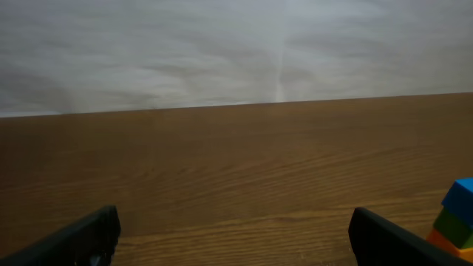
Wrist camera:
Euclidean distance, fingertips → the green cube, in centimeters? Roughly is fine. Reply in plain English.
Measured at the fingertips, my distance to the green cube is 23 cm.

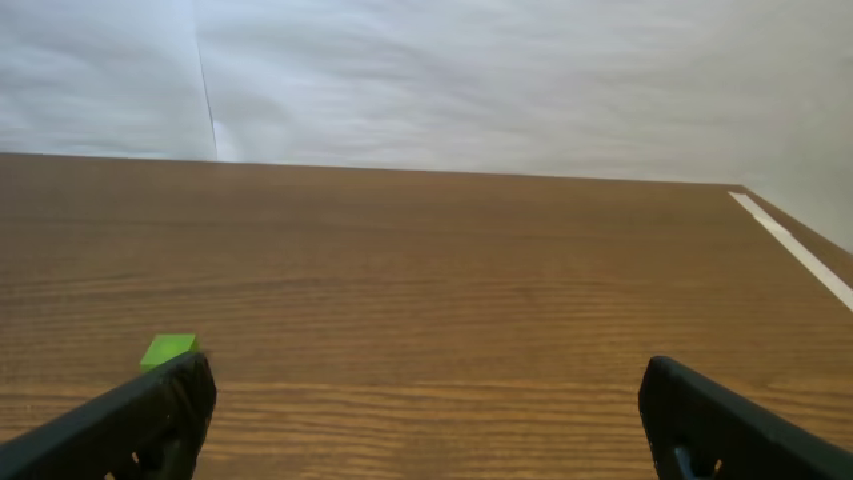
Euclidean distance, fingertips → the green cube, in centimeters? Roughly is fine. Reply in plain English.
Measured at the fingertips, my distance to the green cube is 26 cm.

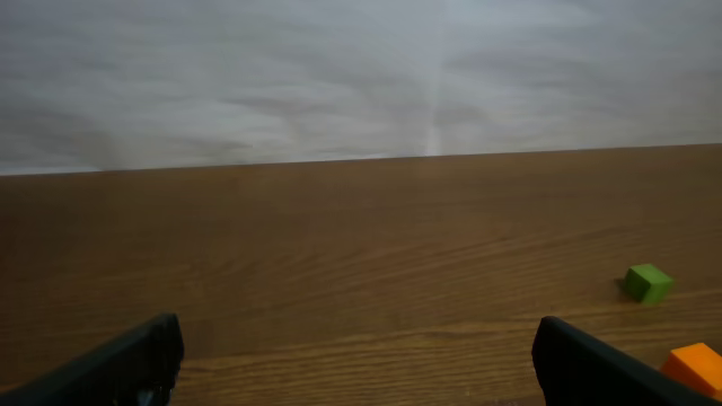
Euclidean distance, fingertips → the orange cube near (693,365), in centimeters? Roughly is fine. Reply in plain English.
Measured at the fingertips, my distance to the orange cube near (693,365) is 23 cm.

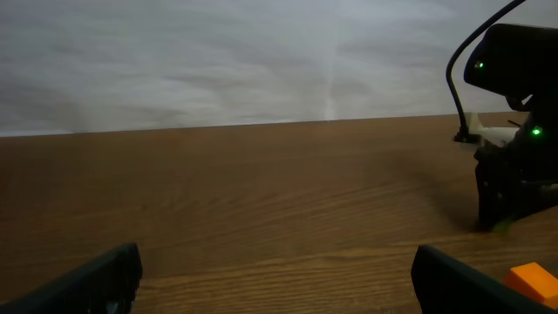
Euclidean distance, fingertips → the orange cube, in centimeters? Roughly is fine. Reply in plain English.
Measured at the fingertips, my distance to the orange cube is 23 cm.

